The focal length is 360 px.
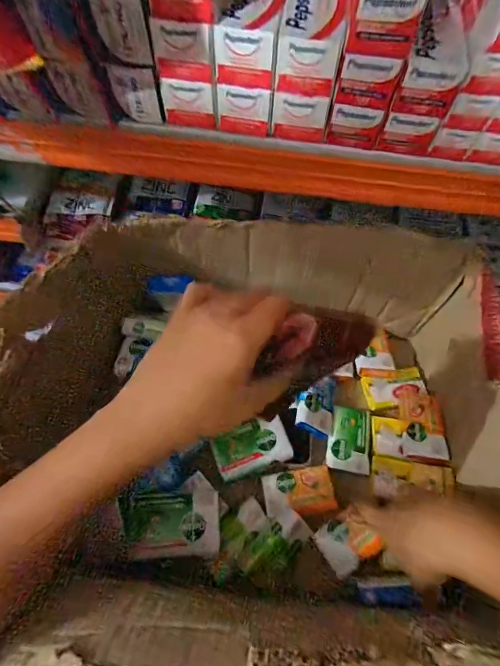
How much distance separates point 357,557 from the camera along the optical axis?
35.8 centimetres

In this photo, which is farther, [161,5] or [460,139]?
[460,139]

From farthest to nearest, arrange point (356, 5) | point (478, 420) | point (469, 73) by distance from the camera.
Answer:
point (478, 420) > point (469, 73) > point (356, 5)

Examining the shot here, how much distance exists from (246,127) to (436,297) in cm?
33.2

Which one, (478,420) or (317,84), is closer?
(317,84)

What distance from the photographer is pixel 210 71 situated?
26.9cm

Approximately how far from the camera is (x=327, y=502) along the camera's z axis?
1.305ft

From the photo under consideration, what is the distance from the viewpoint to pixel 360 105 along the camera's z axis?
274 mm

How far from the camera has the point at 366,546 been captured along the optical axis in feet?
1.177

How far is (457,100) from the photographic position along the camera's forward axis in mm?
263

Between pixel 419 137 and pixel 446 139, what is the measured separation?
0.021 m

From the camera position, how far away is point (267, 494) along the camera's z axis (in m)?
0.401

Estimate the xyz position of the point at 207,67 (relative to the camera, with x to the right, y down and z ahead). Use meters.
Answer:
(-0.031, -0.196, 0.267)

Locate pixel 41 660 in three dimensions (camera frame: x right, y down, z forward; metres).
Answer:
(-0.120, 0.188, 0.208)

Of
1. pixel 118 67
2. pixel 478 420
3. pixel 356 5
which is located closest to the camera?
pixel 356 5

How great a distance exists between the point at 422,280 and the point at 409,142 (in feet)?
0.759

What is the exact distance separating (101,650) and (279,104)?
385 millimetres

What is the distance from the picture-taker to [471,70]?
244 mm

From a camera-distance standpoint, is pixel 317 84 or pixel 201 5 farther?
pixel 317 84

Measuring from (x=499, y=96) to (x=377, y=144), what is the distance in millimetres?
85

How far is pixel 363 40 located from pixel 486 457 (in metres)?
0.386

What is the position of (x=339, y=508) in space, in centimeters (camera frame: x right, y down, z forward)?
(9.7, 19.1, 39.4)

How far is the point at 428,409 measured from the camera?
1.414 ft
